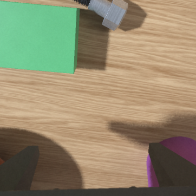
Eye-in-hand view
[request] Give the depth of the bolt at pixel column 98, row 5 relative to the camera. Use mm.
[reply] 149 millimeters
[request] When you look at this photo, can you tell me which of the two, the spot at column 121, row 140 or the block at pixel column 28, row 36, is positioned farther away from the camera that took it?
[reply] The spot at column 121, row 140
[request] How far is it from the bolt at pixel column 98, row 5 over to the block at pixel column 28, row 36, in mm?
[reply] 55 millimeters
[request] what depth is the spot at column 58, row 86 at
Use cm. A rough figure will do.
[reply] 19 centimeters
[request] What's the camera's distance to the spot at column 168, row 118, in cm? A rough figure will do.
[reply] 20 centimeters
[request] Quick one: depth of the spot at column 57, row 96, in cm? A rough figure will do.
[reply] 19 centimeters
